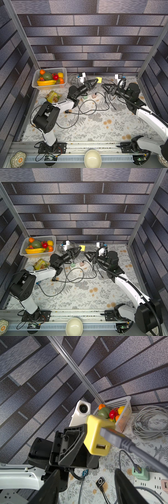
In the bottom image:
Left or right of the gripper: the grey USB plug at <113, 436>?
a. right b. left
a

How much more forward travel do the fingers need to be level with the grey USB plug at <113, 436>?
0.7 centimetres.

